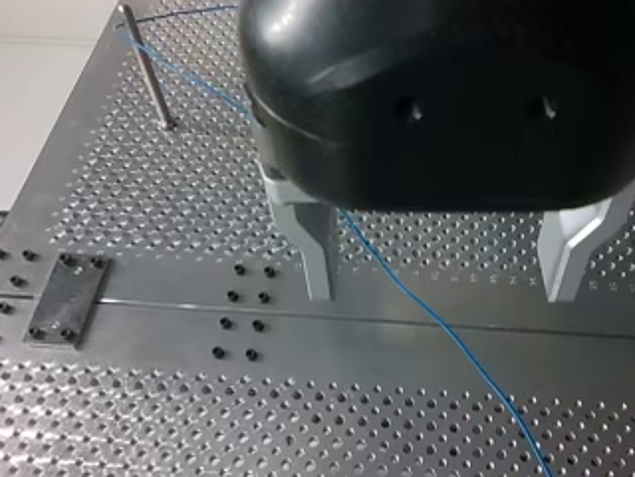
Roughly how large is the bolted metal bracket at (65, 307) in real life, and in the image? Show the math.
Physical span: about 9.7 cm
Edges: (50, 345), (87, 255)
Span in pixels = sqrt((87 - 50)^2 + (345 - 255)^2) = 97 px
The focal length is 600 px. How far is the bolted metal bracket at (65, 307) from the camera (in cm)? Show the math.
Depth = focal length * physical span / span in pixels = 600 * 9.7 / 97 = 60.0 cm
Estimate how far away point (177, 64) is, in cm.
77.2
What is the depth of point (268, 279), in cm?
60.0
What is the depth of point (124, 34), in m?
0.800
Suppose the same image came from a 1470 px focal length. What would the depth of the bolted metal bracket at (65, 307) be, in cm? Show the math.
Depth = focal length * physical span / span in pixels = 1470 * 9.7 / 97 = 147.0 cm
